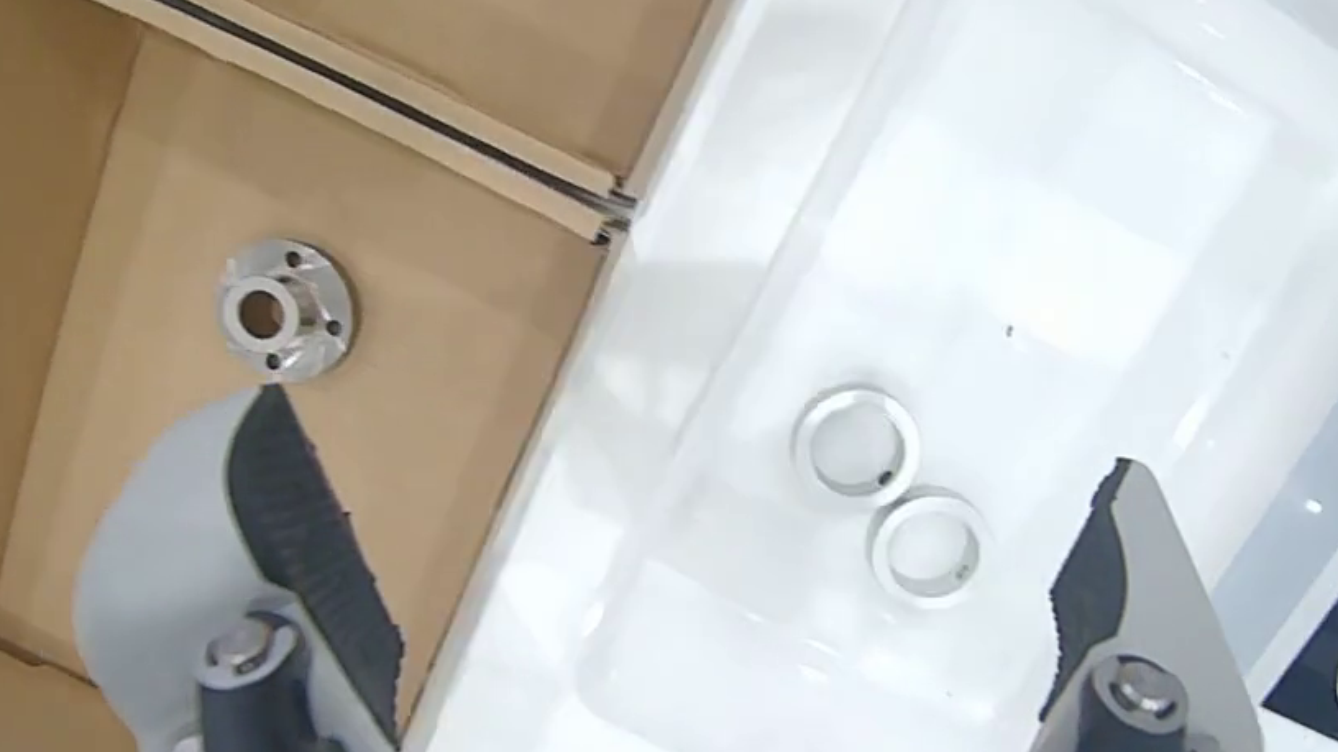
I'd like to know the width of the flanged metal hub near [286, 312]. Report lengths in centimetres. 4.9 centimetres
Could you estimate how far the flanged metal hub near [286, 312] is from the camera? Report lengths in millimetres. 292 millimetres
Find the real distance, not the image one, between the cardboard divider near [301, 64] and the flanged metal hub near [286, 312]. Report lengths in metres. 0.095 metres
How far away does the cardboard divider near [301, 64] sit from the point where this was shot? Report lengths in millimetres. 234 millimetres
